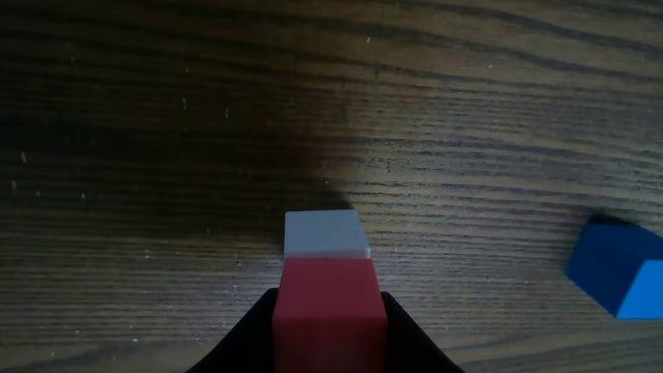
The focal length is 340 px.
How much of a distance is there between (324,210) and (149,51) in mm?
75

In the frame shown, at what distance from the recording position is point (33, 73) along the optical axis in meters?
0.097

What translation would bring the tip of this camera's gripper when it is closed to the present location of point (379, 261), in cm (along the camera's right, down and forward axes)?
(2.2, -0.6, 3.8)

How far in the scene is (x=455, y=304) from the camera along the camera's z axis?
0.147 m

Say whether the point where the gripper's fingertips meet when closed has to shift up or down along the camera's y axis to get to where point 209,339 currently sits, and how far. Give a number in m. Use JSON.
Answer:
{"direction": "down", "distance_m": 0.028}

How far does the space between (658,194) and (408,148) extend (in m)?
0.108

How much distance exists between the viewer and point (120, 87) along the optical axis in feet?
0.332

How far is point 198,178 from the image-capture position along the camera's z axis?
0.114 meters

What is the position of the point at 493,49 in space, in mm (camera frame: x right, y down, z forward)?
(55, -44, 107)

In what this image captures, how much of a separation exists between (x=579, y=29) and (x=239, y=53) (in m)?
0.109

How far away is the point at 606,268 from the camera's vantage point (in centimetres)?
12.6

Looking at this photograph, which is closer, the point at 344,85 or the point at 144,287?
the point at 344,85

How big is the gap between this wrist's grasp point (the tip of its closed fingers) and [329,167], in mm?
47

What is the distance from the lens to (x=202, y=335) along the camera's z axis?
140mm

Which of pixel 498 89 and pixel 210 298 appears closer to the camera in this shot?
pixel 498 89

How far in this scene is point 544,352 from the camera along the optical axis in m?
0.164

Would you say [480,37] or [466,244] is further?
[466,244]

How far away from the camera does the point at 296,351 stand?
0.078m

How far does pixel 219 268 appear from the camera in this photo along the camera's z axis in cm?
12.8

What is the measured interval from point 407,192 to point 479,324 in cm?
7.9

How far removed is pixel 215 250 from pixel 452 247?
0.092 metres

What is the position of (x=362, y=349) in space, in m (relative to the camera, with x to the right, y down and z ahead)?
(0.009, 0.038, 0.078)

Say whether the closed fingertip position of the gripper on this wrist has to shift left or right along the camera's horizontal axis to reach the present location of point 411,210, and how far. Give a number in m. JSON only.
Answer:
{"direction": "right", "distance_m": 0.033}

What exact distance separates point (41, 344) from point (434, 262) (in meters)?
0.161

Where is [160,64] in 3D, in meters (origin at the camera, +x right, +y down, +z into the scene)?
(-0.049, -0.037, 0.100)
